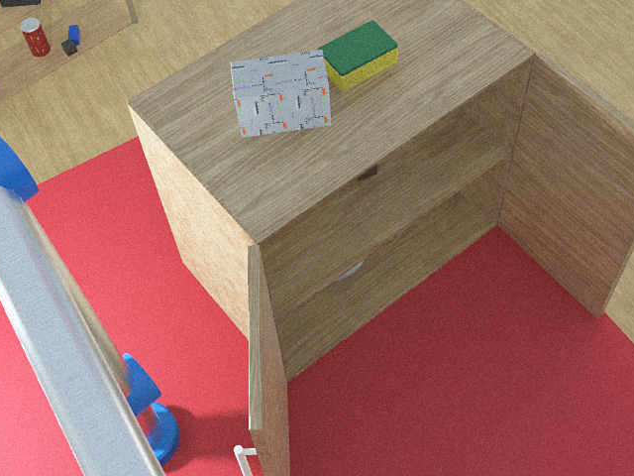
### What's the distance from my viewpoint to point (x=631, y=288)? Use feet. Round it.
Roughly 8ft.

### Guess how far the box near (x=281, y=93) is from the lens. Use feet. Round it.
Roughly 4ft.

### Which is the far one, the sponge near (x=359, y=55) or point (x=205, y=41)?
Point (x=205, y=41).

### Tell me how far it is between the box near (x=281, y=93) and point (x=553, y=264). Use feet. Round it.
Roughly 2ft.

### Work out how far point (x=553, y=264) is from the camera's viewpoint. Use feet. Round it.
Roughly 5ft.

